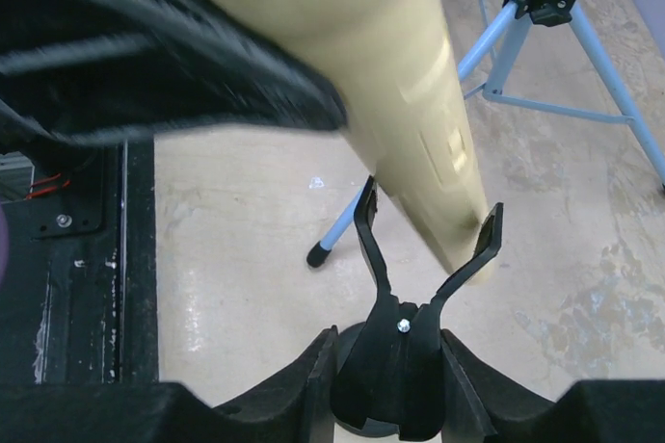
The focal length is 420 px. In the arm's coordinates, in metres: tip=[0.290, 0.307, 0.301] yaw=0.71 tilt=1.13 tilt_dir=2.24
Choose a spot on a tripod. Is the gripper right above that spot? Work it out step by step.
Tripod: at (509, 26)
Where the gripper would land: (389, 339)
Gap right in the picture ≈ 0.116 m
Gap up in the picture ≈ 0.287 m
Picture right, in the arm's axes = (cos(yaw), sin(yaw)) = (cos(0.71), sin(0.71)) = (0.758, 0.652)
Picture up, in the arm's axes = (-sin(yaw), cos(yaw)) = (-0.652, 0.758)
Move = gap right × picture right + gap up × picture up = 0.116 × (0.758, 0.652) + 0.287 × (-0.652, 0.758) = (-0.099, 0.293) m
Goal = tip + move = (0.290, 0.307) + (-0.099, 0.293) = (0.191, 0.600) m
Distance to move = √((-0.099)² + 0.293²) = 0.309 m
Lined up (within 0.02 m)? 0.309 ≥ 0.02, so no
